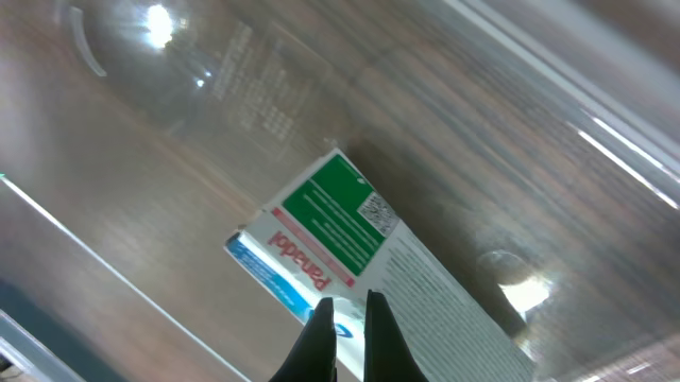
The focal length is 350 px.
Which is further off, pixel <232, 39> or pixel <326, 188>?
=> Pixel <232, 39>
Which is further off, pixel <284, 330> or pixel <261, 249>?
=> Pixel <284, 330>
Which is further off, pixel <674, 135> or pixel <103, 40>?
=> Pixel <103, 40>
Say the depth of pixel <157, 143>. Roughly is fine.
=> 180 millimeters
What's the spatial distance between pixel <284, 330> and pixel <674, 135>? Roughly is fine.
=> 194 millimeters
